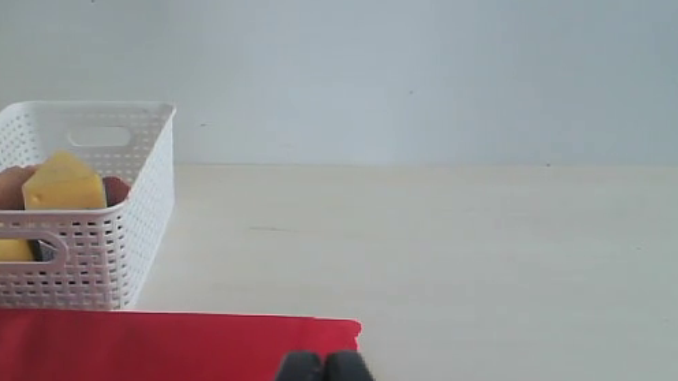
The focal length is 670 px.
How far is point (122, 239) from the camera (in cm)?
44.1
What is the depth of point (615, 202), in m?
0.63
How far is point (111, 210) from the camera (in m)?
0.42
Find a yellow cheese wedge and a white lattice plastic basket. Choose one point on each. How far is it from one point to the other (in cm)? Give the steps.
Yellow cheese wedge: at (64, 182), depth ≈ 46.7 cm
White lattice plastic basket: at (97, 268), depth ≈ 44.2 cm
Gap across the image ≈ 6.5 cm
Depth gap = 46.7 - 44.2 = 2.5 cm
Distance = √(gap across the image² + depth gap²) = √(6.5² + 2.5²) = 7.0 cm
